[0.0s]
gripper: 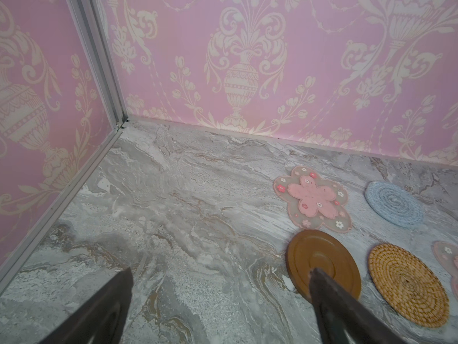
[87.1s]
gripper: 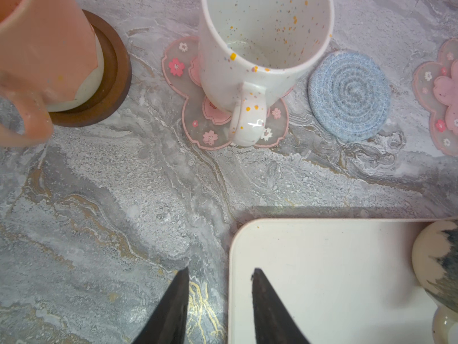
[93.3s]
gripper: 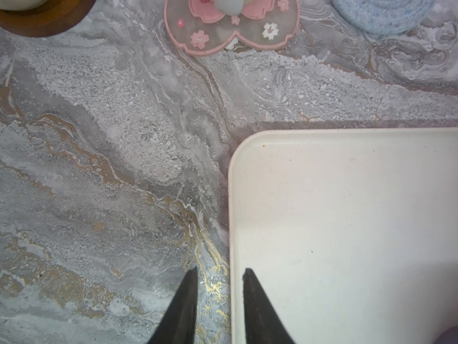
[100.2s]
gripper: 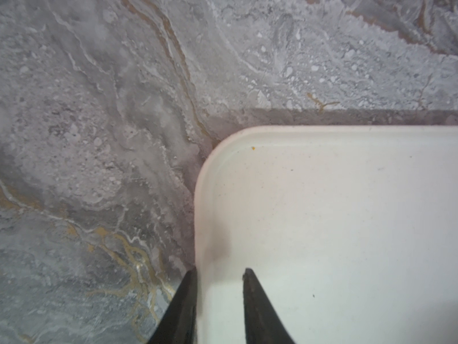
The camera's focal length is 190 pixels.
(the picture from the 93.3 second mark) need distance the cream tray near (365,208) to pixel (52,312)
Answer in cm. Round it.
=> ~28 centimeters
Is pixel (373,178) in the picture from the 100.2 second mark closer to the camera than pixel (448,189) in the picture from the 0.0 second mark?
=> Yes
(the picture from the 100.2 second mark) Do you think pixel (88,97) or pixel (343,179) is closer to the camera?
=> Pixel (88,97)
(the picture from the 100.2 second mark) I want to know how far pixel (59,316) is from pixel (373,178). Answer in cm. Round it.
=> ~20 centimeters
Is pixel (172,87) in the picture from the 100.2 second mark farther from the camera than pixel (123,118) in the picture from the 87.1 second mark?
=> No
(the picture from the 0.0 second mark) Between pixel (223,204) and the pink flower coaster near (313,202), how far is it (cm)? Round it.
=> ~18 centimeters
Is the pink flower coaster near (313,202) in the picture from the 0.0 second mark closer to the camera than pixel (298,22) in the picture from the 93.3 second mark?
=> No
